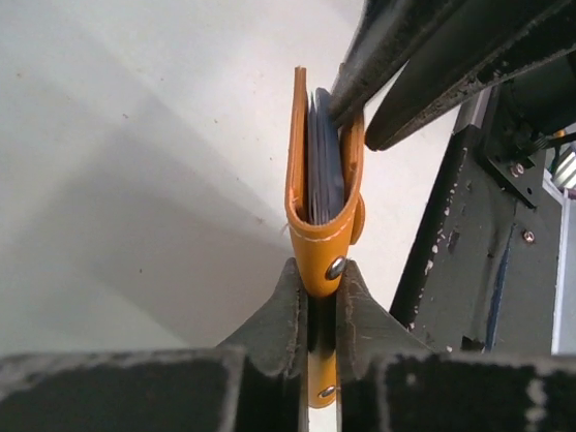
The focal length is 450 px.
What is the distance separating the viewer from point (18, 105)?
18.4cm

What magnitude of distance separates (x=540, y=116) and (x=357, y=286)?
0.33 meters

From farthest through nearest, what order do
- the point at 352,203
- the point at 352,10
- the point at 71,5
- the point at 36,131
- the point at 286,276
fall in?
the point at 352,10 → the point at 71,5 → the point at 36,131 → the point at 286,276 → the point at 352,203

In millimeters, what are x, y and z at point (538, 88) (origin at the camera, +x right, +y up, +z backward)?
(207, 106, -348)

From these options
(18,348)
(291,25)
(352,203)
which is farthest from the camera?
(291,25)

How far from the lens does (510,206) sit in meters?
0.33

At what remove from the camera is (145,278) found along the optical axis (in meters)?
0.18

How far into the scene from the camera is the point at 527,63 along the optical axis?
0.301ft

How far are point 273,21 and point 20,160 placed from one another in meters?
0.17

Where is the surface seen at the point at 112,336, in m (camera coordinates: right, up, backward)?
(-0.065, -0.045, -0.171)

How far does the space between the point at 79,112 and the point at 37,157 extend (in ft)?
0.09

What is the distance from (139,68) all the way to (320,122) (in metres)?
0.12

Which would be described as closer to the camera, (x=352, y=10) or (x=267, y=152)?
(x=267, y=152)

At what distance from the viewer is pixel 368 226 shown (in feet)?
0.83

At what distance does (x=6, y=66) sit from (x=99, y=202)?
2.56 inches

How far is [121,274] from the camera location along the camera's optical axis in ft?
0.59

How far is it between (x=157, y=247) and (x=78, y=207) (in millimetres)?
34

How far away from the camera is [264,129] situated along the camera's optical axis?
0.24 metres

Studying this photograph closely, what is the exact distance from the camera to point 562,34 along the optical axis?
0.275 feet

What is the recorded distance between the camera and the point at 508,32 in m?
0.09

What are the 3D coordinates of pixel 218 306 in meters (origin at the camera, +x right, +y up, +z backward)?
(-0.029, -0.039, -0.194)

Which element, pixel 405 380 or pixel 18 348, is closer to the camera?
pixel 405 380

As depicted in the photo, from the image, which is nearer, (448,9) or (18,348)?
(448,9)
